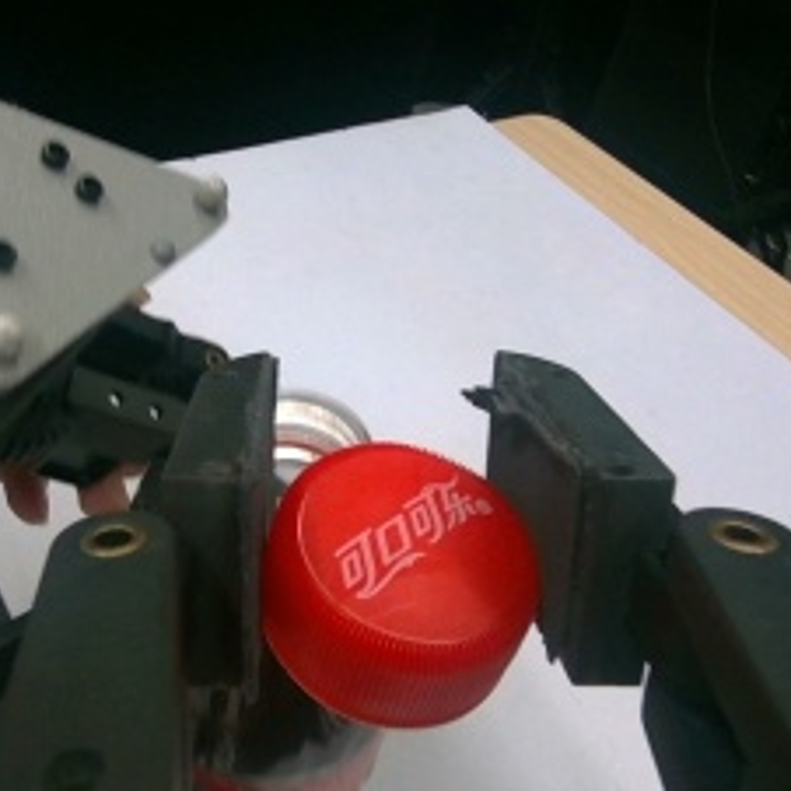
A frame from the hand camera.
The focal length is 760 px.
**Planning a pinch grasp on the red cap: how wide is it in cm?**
2.8 centimeters

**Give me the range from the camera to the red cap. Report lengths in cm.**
8.0 centimeters

